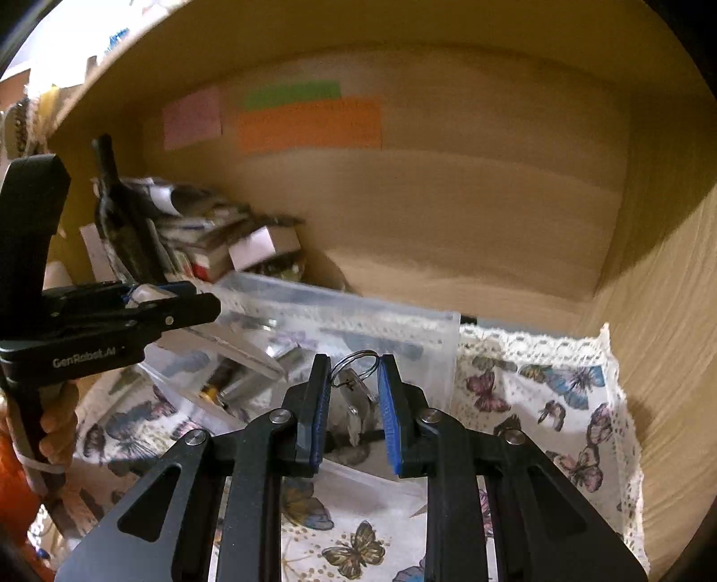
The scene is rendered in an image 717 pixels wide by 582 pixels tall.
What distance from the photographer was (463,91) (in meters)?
0.217

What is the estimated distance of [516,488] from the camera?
4.6 centimetres

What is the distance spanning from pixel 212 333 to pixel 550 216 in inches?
14.29

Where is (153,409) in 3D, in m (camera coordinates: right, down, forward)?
(-0.209, 0.119, 0.218)

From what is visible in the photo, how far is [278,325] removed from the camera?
33.4 centimetres

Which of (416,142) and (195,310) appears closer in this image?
(195,310)

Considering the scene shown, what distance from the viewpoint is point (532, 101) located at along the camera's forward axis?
193 mm

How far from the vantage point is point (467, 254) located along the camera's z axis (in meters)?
0.323

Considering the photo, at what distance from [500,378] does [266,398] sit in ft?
0.782

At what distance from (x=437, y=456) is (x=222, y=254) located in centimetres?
35.3

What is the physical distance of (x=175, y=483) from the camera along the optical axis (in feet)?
0.160

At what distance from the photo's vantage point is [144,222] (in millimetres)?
281

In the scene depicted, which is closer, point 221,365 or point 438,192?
point 221,365

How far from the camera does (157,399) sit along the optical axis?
0.230 metres

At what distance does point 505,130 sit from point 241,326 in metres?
0.393

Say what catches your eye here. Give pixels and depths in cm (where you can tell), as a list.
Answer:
- clear plastic box (430, 340)
- dark wine bottle (121, 215): 24.2 cm
- butterfly-print cloth (560, 394): 22.1 cm

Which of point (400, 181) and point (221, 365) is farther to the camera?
point (400, 181)

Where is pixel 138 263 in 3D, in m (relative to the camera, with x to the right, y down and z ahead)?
(-0.274, -0.043, 0.277)
